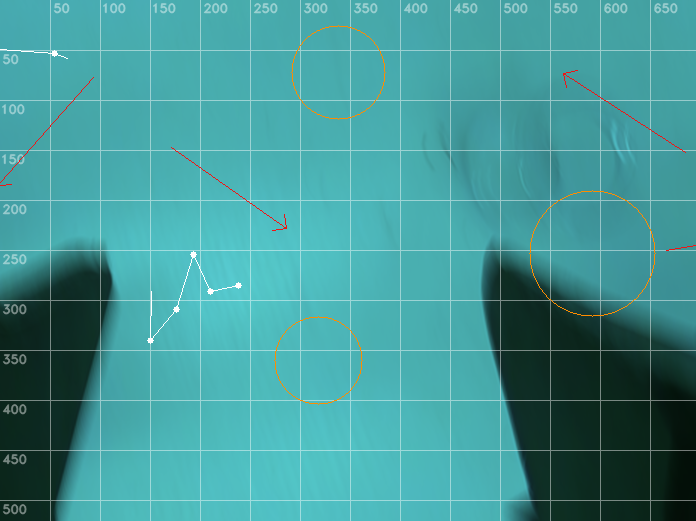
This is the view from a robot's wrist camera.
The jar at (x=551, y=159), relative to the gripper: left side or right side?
right
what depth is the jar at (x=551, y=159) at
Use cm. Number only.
45.3
